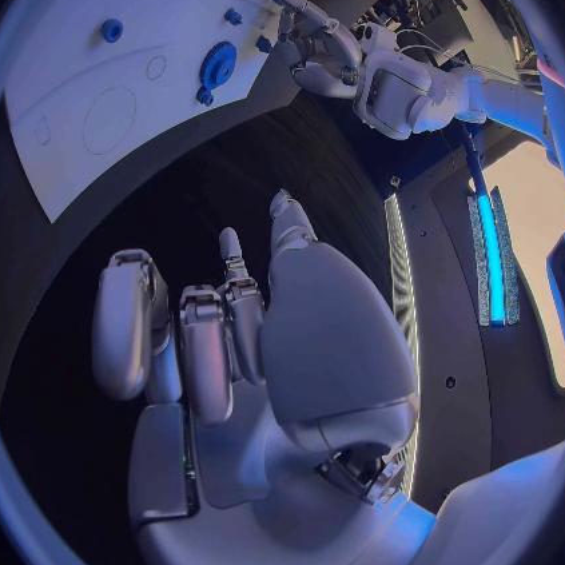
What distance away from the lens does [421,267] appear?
1.433m

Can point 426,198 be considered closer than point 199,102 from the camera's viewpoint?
No

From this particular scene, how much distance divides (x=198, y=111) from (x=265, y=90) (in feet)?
0.799

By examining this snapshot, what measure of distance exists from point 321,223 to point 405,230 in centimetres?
153.4

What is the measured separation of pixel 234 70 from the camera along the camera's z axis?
8.04 inches

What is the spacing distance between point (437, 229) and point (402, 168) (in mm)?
1221

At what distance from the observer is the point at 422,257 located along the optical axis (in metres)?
1.474

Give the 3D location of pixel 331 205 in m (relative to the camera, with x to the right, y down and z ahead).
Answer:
(0.353, -0.439, 1.204)

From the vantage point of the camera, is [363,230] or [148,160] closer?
[148,160]

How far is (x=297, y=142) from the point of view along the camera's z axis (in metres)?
1.168

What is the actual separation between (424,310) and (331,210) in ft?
3.357

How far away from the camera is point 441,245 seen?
1.325 meters

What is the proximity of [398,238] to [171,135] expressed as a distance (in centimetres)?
231.6

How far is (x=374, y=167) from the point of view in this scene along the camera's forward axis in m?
2.355

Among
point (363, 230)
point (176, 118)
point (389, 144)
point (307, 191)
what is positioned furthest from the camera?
point (389, 144)

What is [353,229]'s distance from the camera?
133.3cm

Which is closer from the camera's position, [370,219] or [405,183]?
[370,219]

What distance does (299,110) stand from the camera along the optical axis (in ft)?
4.774

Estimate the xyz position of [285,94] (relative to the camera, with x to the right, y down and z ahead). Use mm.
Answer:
(11, -524, 491)

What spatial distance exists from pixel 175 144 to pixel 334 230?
1.023m

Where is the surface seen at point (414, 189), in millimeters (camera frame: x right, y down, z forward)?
(1921, -1053, 2050)

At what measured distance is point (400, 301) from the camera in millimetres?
1465

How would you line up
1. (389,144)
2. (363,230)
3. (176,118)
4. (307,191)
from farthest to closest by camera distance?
(389,144) → (363,230) → (307,191) → (176,118)
